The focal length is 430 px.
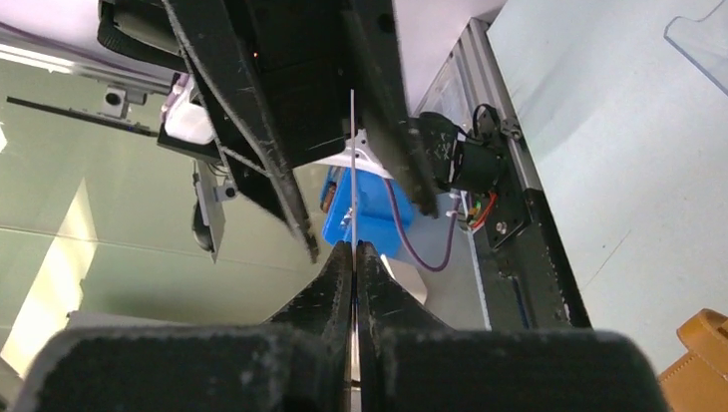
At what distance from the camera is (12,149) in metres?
1.123

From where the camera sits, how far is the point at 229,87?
162 millimetres

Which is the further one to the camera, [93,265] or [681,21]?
[93,265]

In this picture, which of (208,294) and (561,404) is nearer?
(561,404)

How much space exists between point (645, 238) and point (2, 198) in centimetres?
157.6

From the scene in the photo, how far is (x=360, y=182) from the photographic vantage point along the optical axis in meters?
0.802

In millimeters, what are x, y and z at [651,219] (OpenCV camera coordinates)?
(235, 11, 351)

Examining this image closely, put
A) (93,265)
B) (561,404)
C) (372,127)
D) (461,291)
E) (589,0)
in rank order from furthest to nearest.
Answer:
1. (93,265)
2. (461,291)
3. (589,0)
4. (372,127)
5. (561,404)

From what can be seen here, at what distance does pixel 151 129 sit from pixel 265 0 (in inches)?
30.27

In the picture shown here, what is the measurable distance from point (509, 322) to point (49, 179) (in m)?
1.328

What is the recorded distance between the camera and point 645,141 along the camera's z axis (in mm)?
370

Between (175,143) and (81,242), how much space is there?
1.186 meters

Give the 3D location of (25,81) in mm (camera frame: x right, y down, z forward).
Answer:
(-687, -253, 845)

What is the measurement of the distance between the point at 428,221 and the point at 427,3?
36.2 centimetres

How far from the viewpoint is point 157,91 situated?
79.8 centimetres

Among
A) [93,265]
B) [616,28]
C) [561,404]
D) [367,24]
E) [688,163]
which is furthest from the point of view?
[93,265]

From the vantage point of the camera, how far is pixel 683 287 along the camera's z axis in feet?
1.044

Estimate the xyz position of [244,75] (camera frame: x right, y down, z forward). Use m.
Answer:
(-0.046, -0.050, 0.163)

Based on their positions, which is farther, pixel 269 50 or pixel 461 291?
pixel 461 291

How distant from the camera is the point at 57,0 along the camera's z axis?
2.187ft

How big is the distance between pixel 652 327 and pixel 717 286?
5.8 cm

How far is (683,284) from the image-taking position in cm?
31.9

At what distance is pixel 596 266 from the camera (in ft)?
1.293
